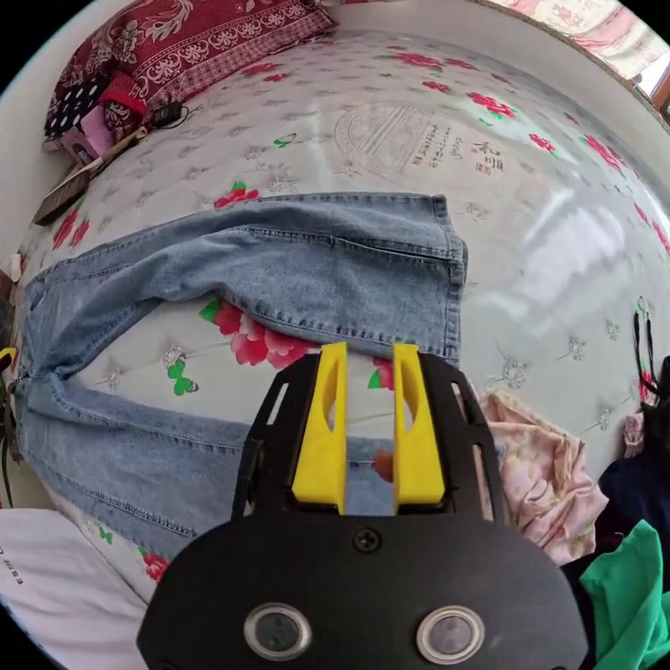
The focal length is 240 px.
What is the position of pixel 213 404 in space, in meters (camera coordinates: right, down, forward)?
(-0.200, 0.110, 0.363)

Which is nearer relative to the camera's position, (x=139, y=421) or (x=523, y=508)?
(x=523, y=508)

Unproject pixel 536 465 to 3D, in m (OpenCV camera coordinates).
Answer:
(0.327, 0.210, 0.275)

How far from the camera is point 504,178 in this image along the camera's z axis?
17.81 inches

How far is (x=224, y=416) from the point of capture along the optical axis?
1.168ft

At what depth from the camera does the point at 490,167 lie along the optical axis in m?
0.464

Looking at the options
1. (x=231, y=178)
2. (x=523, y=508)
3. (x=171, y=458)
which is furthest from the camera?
(x=231, y=178)

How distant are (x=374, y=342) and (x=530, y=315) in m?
0.299

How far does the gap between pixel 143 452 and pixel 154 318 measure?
25.9cm

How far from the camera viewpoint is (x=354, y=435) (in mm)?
331

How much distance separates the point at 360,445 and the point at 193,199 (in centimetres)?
65.3

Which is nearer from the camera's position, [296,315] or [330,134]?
[296,315]

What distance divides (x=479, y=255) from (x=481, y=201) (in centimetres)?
15.7

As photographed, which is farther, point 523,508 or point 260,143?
point 260,143

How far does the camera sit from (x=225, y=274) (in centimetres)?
38.3

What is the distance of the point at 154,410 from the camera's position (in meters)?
0.364

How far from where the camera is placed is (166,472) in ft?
1.084

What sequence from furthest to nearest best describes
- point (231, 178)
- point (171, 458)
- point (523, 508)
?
point (231, 178) > point (171, 458) > point (523, 508)

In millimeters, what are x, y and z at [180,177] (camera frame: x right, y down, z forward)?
(-449, -457, 546)

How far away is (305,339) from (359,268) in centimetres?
14.3

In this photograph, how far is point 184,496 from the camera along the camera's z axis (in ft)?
1.044

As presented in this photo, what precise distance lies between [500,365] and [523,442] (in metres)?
0.130

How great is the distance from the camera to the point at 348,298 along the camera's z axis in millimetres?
379
